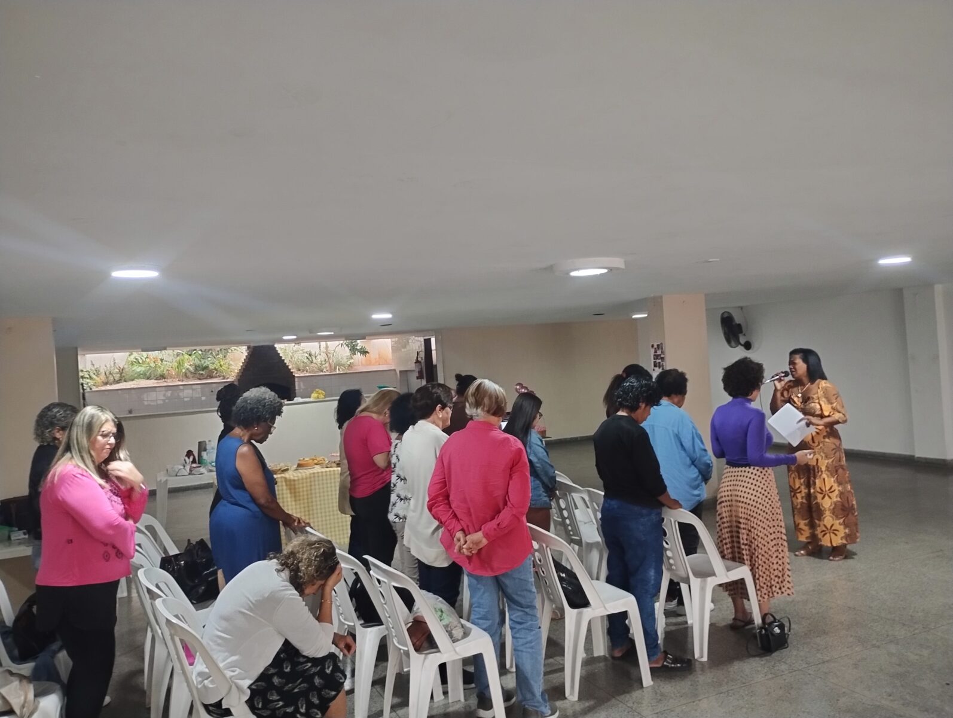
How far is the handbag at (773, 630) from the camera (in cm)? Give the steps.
Endpoints: (770, 613), (770, 654)
True span: about 23.0 cm
Apparent span = 654 - 613 = 41 px
Focal length: about 770 px
Depth = focal length * true span / apparent span = 770 * 23.0 / 41 = 432.0 cm
